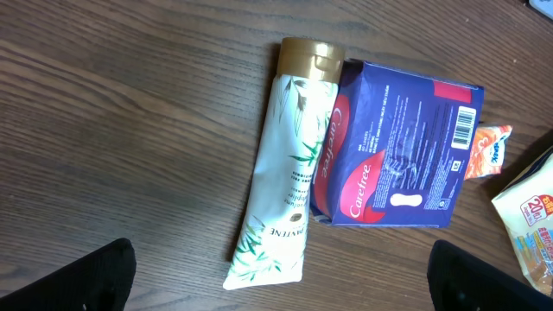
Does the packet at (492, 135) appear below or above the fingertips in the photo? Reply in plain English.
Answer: In the photo, the packet at (492, 135) is above the fingertips.
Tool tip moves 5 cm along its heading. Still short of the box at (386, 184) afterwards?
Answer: yes
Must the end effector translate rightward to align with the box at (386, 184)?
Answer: yes
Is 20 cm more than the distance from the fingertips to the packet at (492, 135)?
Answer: no
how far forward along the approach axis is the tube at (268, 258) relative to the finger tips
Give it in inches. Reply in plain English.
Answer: The approach-axis offset between the TCP and the tube at (268, 258) is 3.9 in.
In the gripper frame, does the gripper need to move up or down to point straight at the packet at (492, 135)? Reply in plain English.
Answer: In gripper coordinates, the vertical direction toward the packet at (492, 135) is down.
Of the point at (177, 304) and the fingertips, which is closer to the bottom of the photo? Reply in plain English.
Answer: The point at (177, 304) is closer to the bottom edge than the fingertips.
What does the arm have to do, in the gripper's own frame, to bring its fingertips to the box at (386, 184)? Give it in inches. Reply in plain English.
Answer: The fingertips will meet the box at (386, 184) after a gripper-frame move of 3.2 in right, 1.5 in down and 4.3 in forward.
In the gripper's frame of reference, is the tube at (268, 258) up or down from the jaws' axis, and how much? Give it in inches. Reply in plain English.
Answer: In gripper coordinates, the vertical correction needed to align with the tube at (268, 258) is 4.1 in down.
